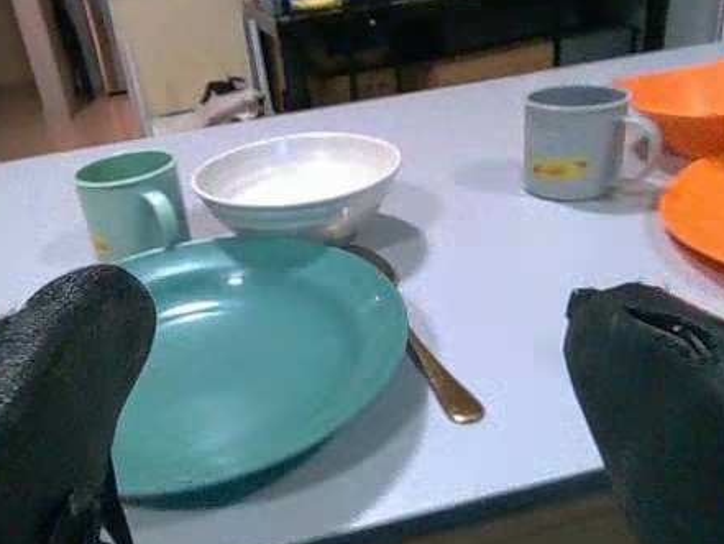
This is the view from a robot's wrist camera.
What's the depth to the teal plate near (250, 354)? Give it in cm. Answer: Roughly 37.8 centimetres.
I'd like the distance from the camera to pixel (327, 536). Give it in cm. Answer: 26.7 centimetres from the camera.
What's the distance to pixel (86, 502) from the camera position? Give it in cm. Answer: Roughly 7.5 centimetres.
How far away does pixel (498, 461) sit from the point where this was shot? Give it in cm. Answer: Depth: 30.1 centimetres.
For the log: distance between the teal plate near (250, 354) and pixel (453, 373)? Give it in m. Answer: Roughly 0.114 metres.
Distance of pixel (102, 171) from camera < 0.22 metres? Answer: No.
